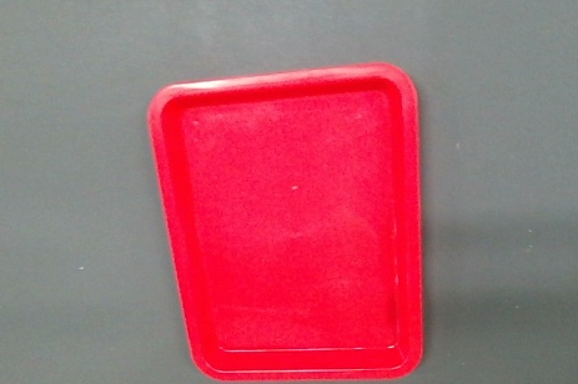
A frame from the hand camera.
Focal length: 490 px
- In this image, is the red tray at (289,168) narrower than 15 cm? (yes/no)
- no
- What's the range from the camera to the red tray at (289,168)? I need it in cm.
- About 50.7 cm from the camera.
